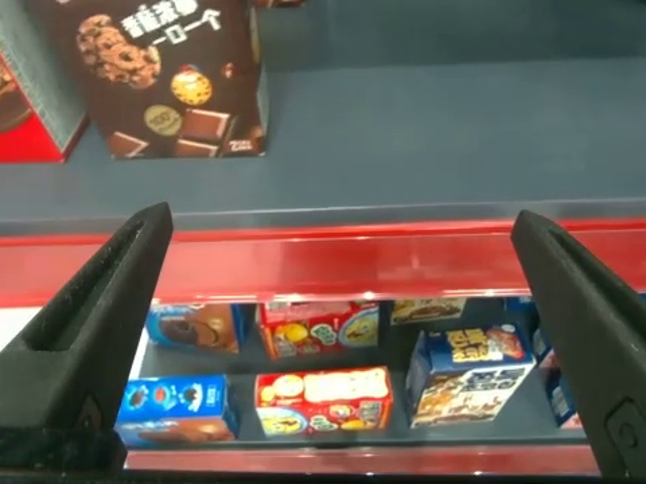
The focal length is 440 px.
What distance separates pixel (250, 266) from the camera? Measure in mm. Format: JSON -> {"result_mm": 215}
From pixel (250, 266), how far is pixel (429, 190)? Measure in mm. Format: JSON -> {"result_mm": 95}
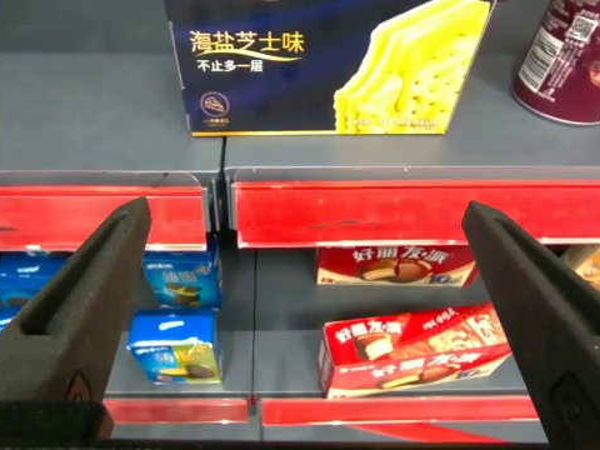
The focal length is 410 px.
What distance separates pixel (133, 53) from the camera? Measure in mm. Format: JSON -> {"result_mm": 311}
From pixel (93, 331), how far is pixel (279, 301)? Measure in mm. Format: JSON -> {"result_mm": 557}
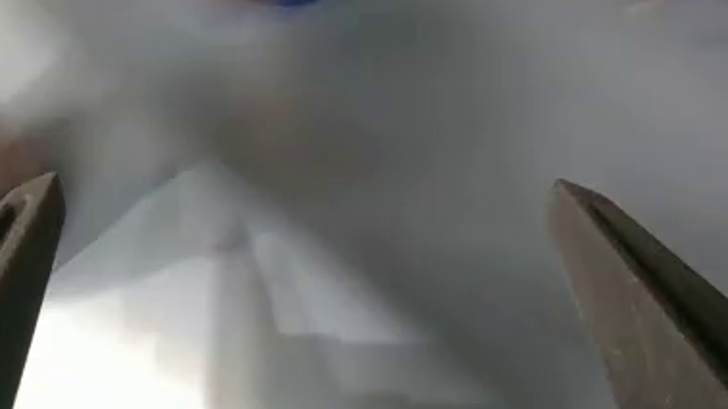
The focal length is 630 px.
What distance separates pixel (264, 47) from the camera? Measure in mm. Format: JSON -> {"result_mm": 271}
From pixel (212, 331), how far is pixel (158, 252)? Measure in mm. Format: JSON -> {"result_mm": 38}
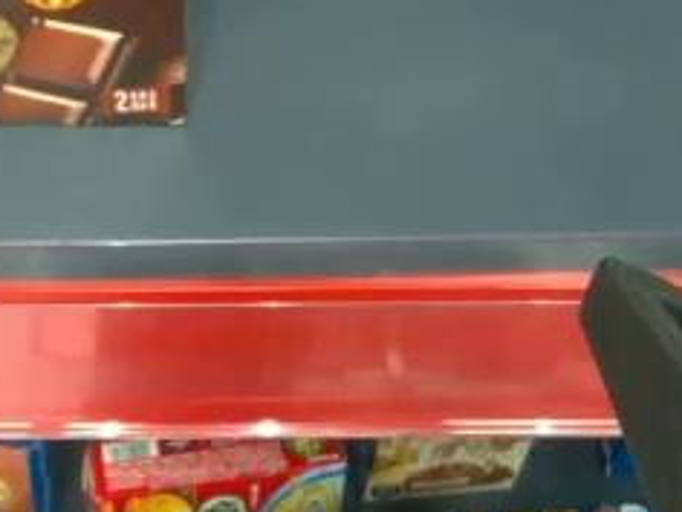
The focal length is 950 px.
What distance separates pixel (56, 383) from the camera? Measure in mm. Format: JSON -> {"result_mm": 211}
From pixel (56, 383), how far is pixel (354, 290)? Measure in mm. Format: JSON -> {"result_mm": 71}
